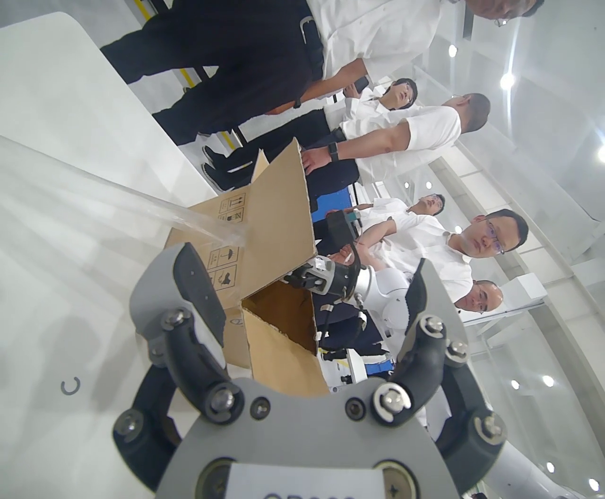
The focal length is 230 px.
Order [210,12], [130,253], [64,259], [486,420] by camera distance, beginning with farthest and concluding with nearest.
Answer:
[210,12]
[130,253]
[64,259]
[486,420]

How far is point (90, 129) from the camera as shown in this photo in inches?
11.86

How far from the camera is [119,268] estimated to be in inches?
11.81

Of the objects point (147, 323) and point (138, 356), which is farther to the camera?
point (138, 356)

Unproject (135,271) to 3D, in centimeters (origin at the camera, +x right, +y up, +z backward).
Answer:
(-25.0, -3.1, -32.1)

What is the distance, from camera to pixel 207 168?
1735 mm

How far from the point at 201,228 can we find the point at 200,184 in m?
0.32

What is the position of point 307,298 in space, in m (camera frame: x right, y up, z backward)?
(0.003, -0.118, -0.544)

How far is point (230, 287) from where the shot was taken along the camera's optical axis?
281 mm

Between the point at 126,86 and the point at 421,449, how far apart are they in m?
0.60

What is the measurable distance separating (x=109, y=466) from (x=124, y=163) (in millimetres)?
402

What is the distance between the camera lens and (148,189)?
0.38 meters

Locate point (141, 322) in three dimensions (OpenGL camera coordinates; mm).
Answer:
(-59, -26, -78)

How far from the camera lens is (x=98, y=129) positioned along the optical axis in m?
0.31

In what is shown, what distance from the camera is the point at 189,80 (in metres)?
1.86

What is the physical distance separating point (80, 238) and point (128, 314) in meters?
0.11

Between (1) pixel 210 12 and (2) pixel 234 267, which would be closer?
(2) pixel 234 267

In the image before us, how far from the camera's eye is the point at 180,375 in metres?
0.06

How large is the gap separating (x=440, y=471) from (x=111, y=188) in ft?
1.00

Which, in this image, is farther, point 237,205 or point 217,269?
point 237,205

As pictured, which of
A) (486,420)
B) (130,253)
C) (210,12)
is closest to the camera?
(486,420)

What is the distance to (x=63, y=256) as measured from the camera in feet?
0.78

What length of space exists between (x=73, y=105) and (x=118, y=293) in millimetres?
269
